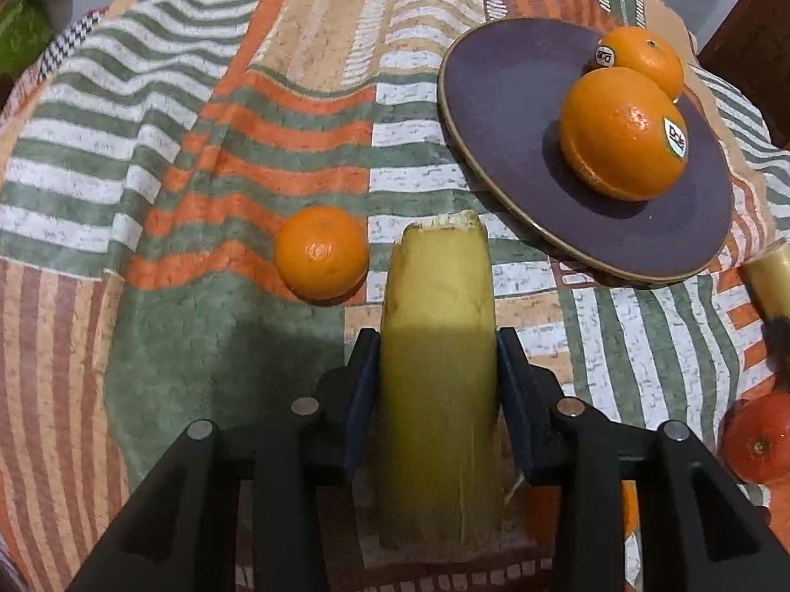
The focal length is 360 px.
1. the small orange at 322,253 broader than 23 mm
Yep.
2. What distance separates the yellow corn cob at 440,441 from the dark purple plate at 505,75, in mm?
About 183 mm, straight-line.
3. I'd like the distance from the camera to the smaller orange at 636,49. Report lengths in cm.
The camera is 17.1 cm from the smaller orange at 636,49.
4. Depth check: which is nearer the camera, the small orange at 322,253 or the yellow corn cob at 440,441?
the yellow corn cob
